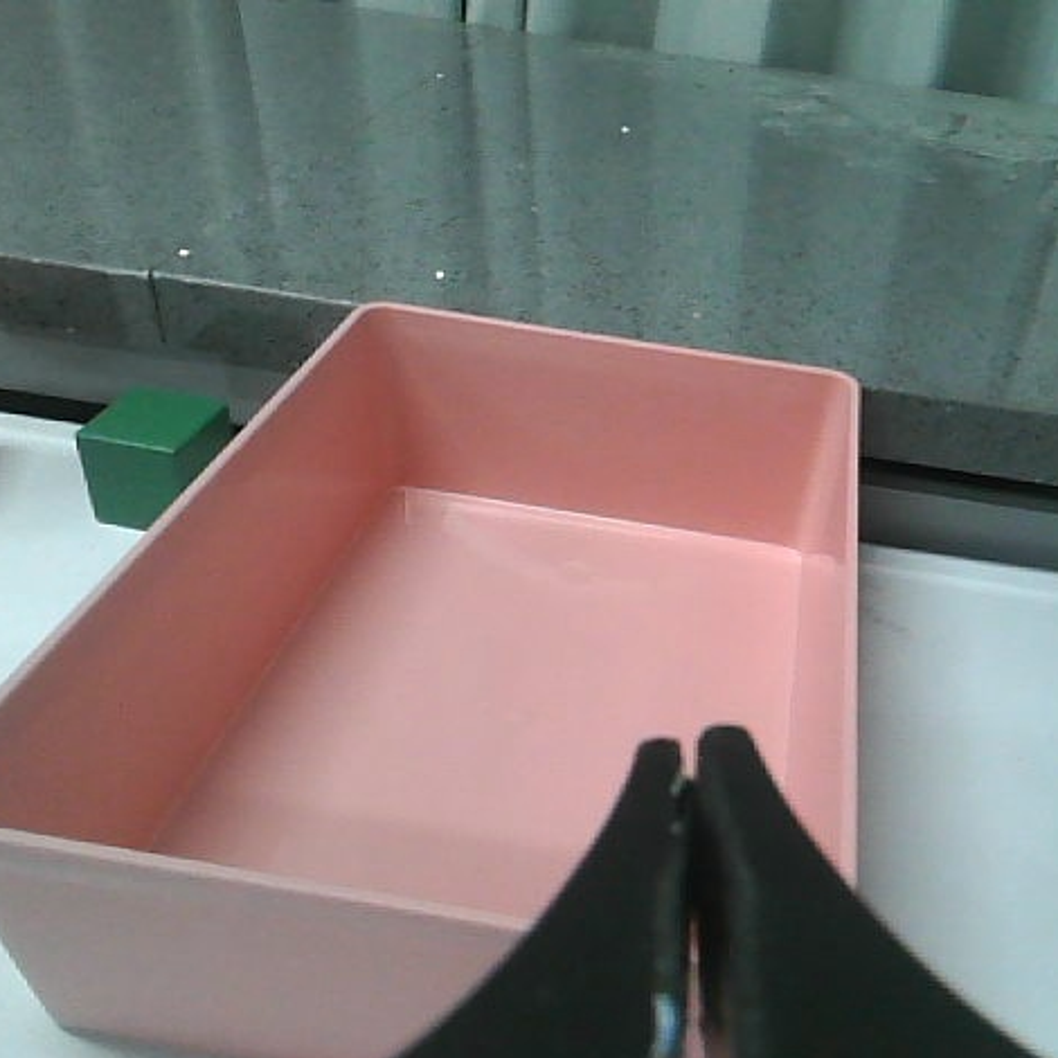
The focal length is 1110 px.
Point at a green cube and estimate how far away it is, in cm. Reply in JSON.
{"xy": [145, 449], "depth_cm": 51.0}
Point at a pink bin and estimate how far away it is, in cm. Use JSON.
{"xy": [316, 755], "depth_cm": 42.8}
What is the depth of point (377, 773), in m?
0.424
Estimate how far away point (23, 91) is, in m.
0.746
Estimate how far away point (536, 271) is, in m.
0.606
